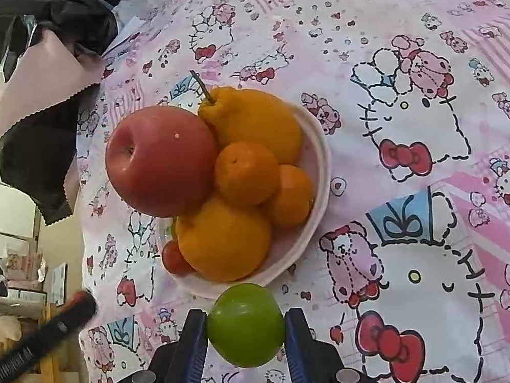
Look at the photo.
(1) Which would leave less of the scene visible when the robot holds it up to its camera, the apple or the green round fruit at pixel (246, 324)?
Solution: The apple.
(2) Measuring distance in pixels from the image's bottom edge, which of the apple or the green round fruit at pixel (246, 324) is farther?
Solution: The apple.
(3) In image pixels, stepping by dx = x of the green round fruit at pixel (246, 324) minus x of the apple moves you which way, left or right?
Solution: Right.
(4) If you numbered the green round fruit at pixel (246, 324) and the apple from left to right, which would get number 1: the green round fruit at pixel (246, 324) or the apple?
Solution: The apple.
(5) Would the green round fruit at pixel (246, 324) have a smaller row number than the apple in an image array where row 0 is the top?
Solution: No.
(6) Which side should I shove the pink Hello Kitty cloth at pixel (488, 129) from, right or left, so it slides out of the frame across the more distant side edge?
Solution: Right.
